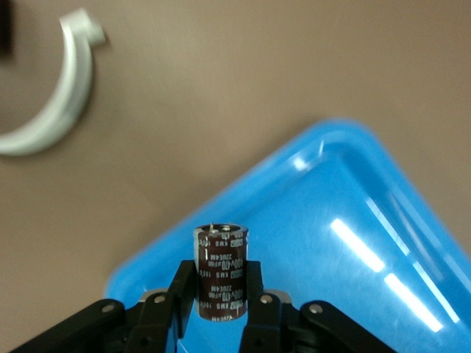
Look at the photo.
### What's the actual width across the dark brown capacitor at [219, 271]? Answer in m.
roughly 0.025 m

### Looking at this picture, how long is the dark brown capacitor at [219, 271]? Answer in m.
roughly 0.049 m

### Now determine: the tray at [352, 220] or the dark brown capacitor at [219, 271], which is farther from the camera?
the tray

